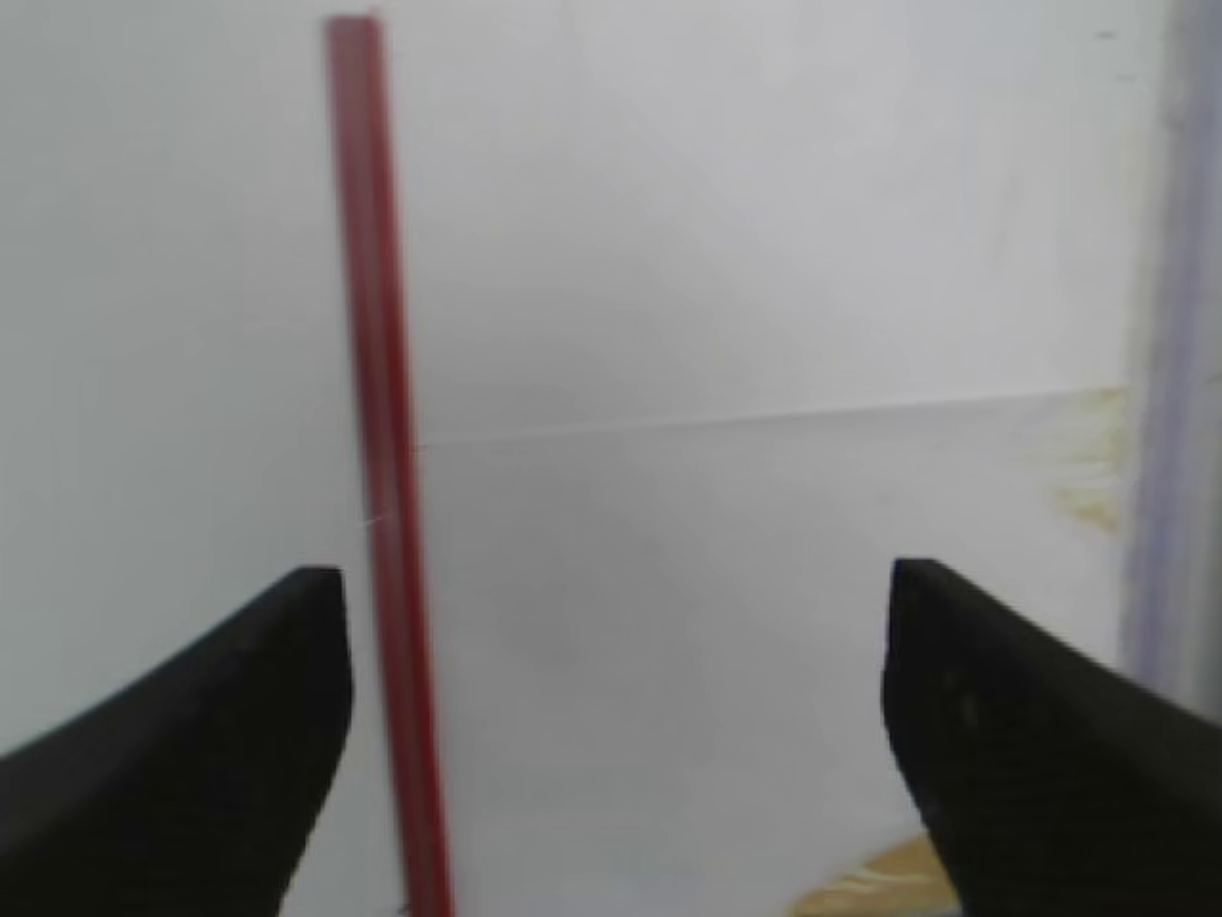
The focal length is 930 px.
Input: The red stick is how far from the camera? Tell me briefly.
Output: Depth: 18.1cm.
